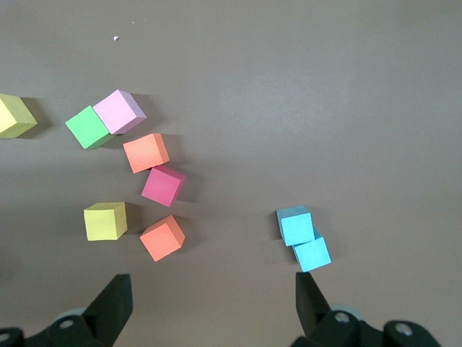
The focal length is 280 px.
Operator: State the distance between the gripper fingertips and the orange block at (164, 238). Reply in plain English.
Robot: The distance separating the orange block at (164, 238) from the fingertips is 40.8 centimetres.
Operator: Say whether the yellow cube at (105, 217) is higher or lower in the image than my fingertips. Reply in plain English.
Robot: In the image, the yellow cube at (105, 217) appears higher than the fingertips.
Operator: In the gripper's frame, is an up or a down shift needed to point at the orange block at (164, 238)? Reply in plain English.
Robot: To aim directly at the orange block at (164, 238), the end effector must shift, in its own frame, down.
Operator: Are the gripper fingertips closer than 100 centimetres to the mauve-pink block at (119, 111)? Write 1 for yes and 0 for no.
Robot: 1
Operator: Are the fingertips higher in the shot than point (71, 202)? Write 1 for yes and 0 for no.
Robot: 0.
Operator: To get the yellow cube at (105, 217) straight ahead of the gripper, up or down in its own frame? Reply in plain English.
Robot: In the gripper's own frame, pointing straight at the yellow cube at (105, 217) requires the gripper to move down.
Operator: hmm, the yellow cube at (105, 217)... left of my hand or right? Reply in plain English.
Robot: The lateral correction needed for the yellow cube at (105, 217) is to the left.
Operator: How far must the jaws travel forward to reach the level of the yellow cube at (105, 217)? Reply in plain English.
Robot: In the gripper's forward direction, the gap from the tips to the yellow cube at (105, 217) measures 37.6 centimetres.
